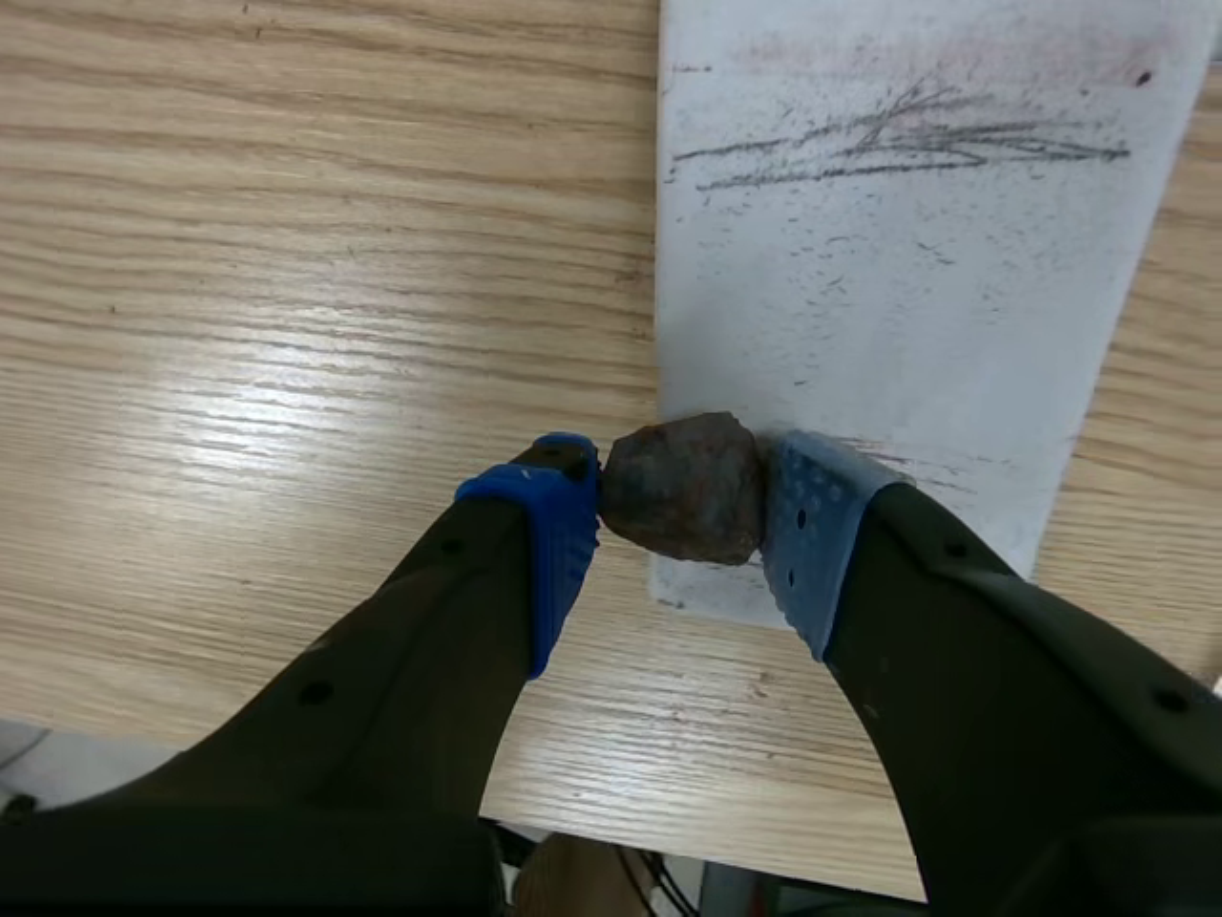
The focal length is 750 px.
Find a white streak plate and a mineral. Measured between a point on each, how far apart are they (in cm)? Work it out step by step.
White streak plate: at (898, 289), depth: about 9.9 cm
Mineral: at (686, 486), depth: about 12.8 cm
Difference across the image: about 3.7 cm
Depth difference = 12.8 - 9.9 = 2.9 cm
Straight-line distance = sqrt(difference across the image^2 + depth difference^2) = sqrt(3.7^2 + 2.9^2) = 4.7 cm
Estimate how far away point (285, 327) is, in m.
0.14
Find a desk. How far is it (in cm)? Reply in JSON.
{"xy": [287, 289], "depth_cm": 13.3}
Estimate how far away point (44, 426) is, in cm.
16.1
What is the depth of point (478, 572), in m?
0.10
